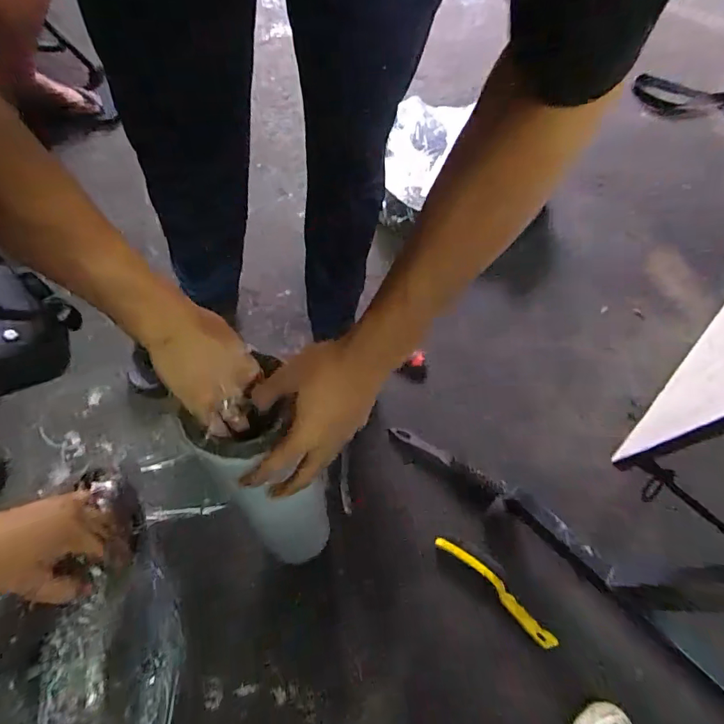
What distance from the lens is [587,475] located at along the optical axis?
99.4cm

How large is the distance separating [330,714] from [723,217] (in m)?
1.65

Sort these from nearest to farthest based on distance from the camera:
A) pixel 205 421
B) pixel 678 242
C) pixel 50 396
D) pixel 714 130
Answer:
1. pixel 205 421
2. pixel 50 396
3. pixel 678 242
4. pixel 714 130

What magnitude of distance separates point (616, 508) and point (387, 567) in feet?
1.59

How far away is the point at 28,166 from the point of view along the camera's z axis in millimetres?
299

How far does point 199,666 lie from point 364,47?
3.131ft

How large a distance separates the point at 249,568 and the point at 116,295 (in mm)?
648

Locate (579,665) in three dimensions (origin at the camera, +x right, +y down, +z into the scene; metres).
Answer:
(0.376, 0.526, 0.787)

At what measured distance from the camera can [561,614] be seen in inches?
32.00

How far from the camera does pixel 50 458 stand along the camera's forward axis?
913 mm

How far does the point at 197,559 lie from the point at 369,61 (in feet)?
2.78

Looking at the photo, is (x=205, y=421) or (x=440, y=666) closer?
(x=205, y=421)

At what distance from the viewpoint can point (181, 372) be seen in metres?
0.41

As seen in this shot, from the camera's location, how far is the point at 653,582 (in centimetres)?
82.8

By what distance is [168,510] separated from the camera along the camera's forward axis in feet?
2.82

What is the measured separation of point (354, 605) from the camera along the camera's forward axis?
2.649 feet

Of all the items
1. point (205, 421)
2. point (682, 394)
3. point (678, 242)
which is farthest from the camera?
point (678, 242)

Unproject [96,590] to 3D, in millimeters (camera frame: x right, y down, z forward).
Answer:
(-258, 222, 440)

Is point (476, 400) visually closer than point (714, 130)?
Yes

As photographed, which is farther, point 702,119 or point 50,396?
point 702,119

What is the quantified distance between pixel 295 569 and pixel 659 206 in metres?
1.62

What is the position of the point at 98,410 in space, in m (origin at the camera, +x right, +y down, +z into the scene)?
(-0.558, 0.104, 0.964)

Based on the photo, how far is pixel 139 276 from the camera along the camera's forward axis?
375 millimetres
